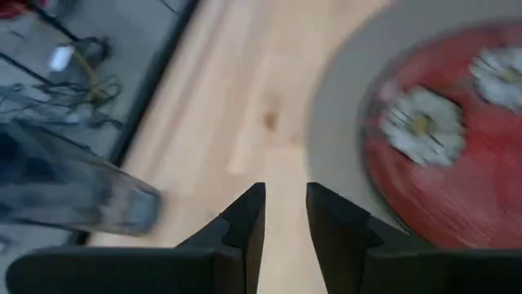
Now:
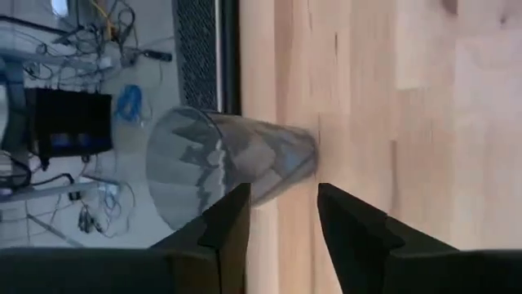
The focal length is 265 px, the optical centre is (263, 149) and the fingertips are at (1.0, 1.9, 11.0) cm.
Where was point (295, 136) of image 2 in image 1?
[142, 190]
